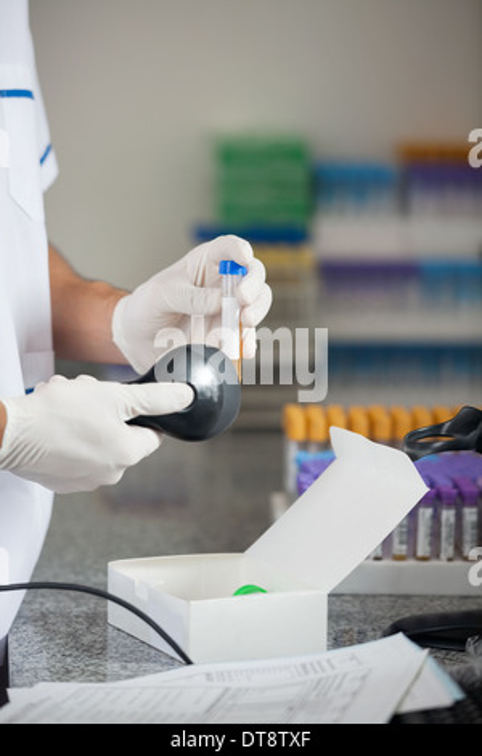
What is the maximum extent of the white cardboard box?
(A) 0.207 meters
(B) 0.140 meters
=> A
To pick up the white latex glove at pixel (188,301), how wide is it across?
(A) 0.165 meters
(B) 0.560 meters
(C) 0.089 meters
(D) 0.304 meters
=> C
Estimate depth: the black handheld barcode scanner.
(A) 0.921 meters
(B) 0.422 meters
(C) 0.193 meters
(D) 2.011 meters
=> A
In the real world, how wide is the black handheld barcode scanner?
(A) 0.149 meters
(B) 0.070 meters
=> B
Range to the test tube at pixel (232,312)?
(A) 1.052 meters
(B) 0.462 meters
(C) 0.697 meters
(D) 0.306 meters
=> A
